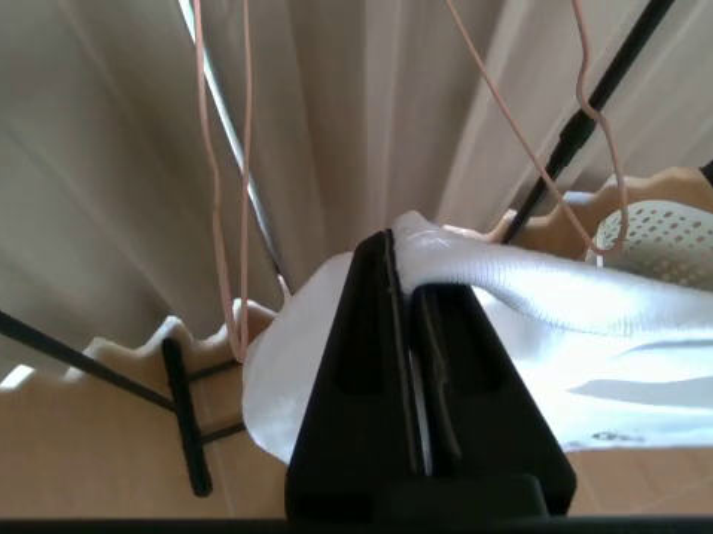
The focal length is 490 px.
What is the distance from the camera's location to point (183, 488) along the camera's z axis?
3.879 feet

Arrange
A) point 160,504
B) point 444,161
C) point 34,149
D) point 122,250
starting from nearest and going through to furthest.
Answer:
point 34,149 → point 122,250 → point 444,161 → point 160,504

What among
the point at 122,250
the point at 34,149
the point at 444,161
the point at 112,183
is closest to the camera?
the point at 34,149

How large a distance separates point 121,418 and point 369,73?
3.544 feet

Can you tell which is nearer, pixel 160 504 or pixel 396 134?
pixel 396 134

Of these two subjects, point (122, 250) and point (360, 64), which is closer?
point (360, 64)

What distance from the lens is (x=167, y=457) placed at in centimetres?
121.3

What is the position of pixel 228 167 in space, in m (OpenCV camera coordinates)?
(-0.201, -0.157, 0.770)

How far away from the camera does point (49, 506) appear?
116.4 cm

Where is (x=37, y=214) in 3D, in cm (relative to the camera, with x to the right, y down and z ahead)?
(-47.8, -7.8, 73.2)

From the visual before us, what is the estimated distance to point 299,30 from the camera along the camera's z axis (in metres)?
0.641

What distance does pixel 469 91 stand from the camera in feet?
2.617

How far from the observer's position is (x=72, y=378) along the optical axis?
1.304 meters

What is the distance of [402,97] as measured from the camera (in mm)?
847

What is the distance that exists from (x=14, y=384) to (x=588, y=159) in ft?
5.323

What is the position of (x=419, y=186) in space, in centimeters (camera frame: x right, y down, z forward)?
(14.1, -18.0, 109.3)

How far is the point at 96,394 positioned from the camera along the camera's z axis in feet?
4.208

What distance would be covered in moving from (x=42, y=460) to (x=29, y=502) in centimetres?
9.4

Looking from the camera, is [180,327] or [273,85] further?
[180,327]

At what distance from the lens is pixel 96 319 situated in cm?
109.7

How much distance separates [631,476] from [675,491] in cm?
10.5

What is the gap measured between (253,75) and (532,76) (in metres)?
0.529

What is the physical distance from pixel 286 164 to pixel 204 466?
31.31 inches
